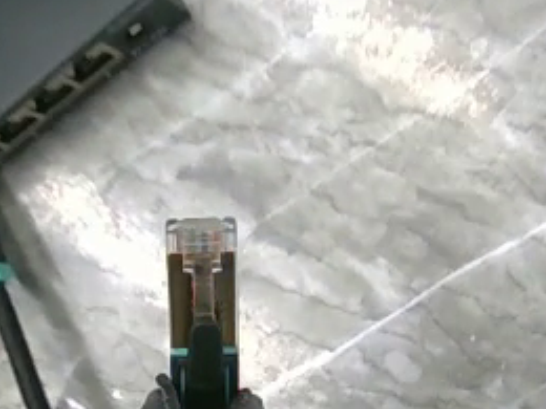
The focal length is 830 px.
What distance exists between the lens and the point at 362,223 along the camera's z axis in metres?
0.217

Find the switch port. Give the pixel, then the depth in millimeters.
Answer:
(99, 57), 231 millimeters

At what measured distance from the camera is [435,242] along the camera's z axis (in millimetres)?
211

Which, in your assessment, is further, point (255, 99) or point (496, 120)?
point (255, 99)

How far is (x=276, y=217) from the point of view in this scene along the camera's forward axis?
0.735 ft

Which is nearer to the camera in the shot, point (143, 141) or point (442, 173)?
point (442, 173)

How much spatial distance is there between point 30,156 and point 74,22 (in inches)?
1.96

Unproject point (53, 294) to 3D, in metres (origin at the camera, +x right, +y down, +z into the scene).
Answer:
(-0.066, 0.027, 0.244)

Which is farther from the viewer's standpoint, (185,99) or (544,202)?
(185,99)

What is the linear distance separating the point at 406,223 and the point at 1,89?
11.3 cm

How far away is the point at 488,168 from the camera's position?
0.683ft

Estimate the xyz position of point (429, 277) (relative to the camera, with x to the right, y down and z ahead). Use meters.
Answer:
(0.039, 0.019, 0.210)

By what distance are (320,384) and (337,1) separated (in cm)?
10.0

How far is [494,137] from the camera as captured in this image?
0.208 meters

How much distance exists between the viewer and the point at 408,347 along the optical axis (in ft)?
0.691

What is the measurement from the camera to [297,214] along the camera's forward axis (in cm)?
22.2

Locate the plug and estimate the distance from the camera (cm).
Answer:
(202,263), 13.4 cm

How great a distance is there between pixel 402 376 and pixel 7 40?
5.39 inches

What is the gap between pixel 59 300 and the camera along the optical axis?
24.3 centimetres
